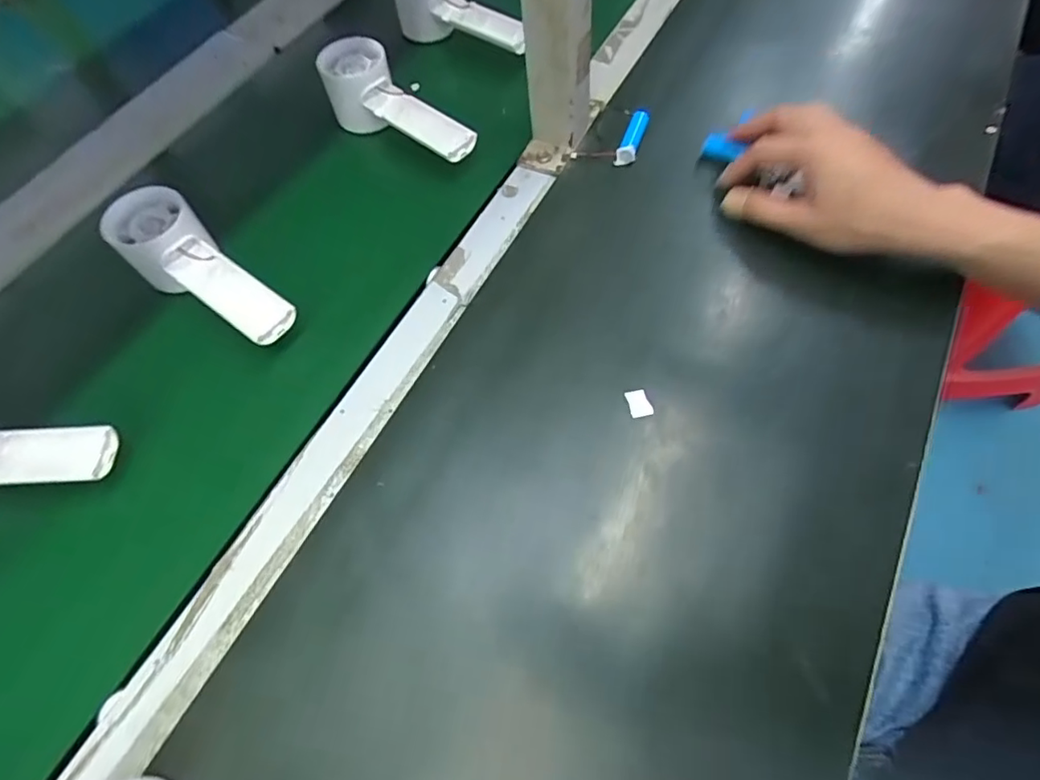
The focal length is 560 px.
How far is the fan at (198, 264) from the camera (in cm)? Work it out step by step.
Opposite edges: (121, 195), (273, 343)
Real span ≈ 15.4 cm
Span in pixels = √((273 − 121)² + (343 − 195)²) = 212 px
Distance from the camera = focal length × real span ÷ span in pixels = 560 × 15.4 ÷ 212 = 40.7 cm
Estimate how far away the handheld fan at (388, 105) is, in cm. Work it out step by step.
Opposite edges: (328, 43), (457, 162)
Real span ≈ 15.2 cm
Span in pixels = √((457 − 328)² + (162 − 43)²) = 176 px
Distance from the camera = focal length × real span ÷ span in pixels = 560 × 15.2 ÷ 176 = 48.4 cm
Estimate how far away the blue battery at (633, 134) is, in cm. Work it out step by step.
Opposite edges: (641, 109), (621, 166)
Real span ≈ 5.0 cm
Span in pixels = √((641 − 621)² + (166 − 109)²) = 60 px
Distance from the camera = focal length × real span ÷ span in pixels = 560 × 5.0 ÷ 60 = 46.7 cm
